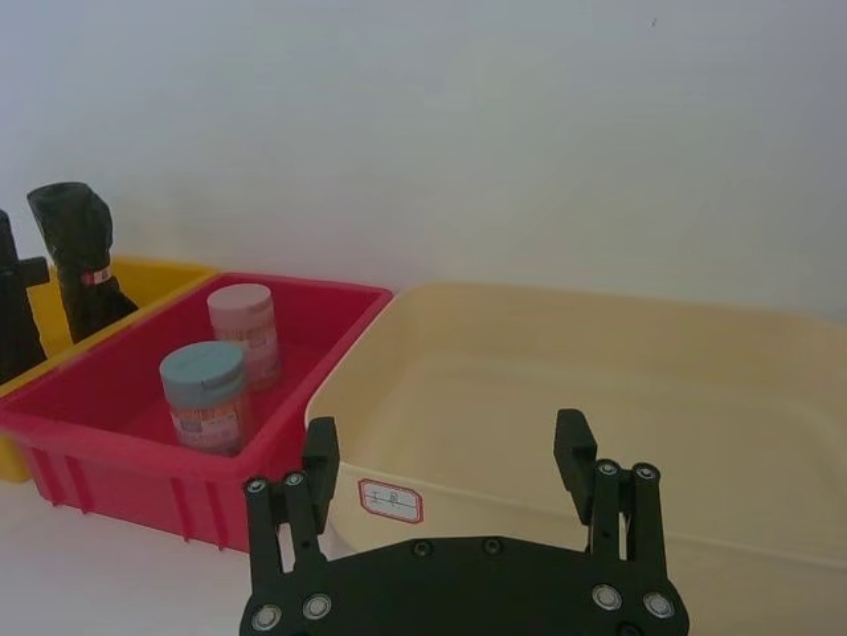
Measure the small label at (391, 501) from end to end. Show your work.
Actual span: about 3.0 cm
Edges: (359, 493), (423, 509)
Span in pixels = sqrt((423 - 359)^2 + (509 - 493)^2) = 66 px
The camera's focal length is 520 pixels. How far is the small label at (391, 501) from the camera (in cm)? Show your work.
Distance from the camera = focal length * actual span / span in pixels = 520 * 3.0 / 66 = 23.6 cm
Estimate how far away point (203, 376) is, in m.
0.305
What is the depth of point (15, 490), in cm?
33.7
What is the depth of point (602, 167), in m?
0.391
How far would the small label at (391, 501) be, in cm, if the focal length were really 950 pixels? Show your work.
Distance from the camera = focal length * actual span / span in pixels = 950 * 3.0 / 66 = 43.2 cm
